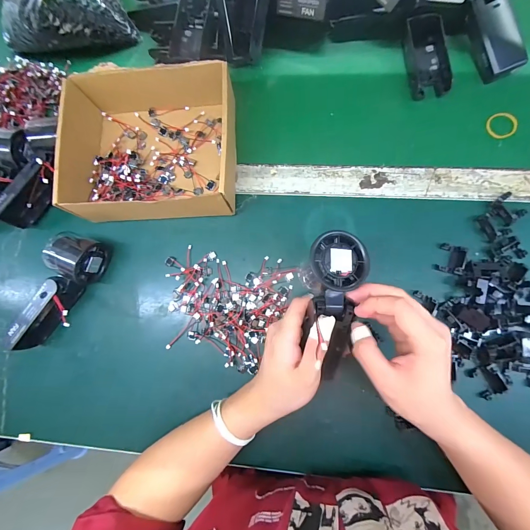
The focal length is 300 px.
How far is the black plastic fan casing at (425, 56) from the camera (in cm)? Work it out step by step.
Edge pixels: (422, 13), (437, 97)
Actual size: about 11.6 cm
Apparent size = sqrt((437 - 422)^2 + (97 - 13)^2) = 85 px
Distance = focal length * actual size / apparent size = 300 * 11.6 / 85 = 40.9 cm
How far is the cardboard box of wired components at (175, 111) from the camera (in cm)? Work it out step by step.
Edge pixels: (55, 141), (236, 141)
Actual size: about 24.1 cm
Apparent size = 236 - 55 = 181 px
Distance = focal length * actual size / apparent size = 300 * 24.1 / 181 = 39.9 cm
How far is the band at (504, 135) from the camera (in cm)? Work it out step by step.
Edge pixels: (485, 125), (518, 125)
Actual size: about 4.4 cm
Apparent size = 518 - 485 = 33 px
Distance = focal length * actual size / apparent size = 300 * 4.4 / 33 = 40.0 cm
